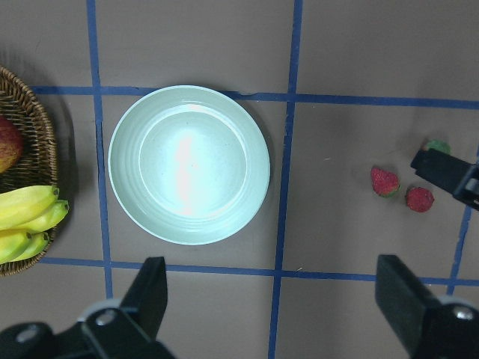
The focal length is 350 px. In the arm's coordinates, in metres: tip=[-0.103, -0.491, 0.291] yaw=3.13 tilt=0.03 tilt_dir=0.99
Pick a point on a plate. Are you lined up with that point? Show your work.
Plate: at (188, 158)
Where the gripper would land: (263, 159)
Gap right in the picture: about -0.093 m
Gap up in the picture: about -0.001 m
Picture right, in the arm's axes = (cos(yaw), sin(yaw)) = (cos(3.13), sin(3.13)) = (-1.000, 0.012)
Picture up, in the arm's axes = (-sin(yaw), cos(yaw)) = (-0.012, -1.000)
Move = gap right * picture right + gap up * picture up = -0.093 * (-1.000, 0.012) + (-0.001) * (-0.012, -1.000) = (0.093, 0.000) m
Target = tip + move = (-0.103, -0.491) + (0.093, 0.000) = (-0.010, -0.491) m
Length of the move = sqrt(0.093^2 + 0.000^2) = 0.093 m
Lined up (within 0.02 m)? 0.093 >= 0.02, so no
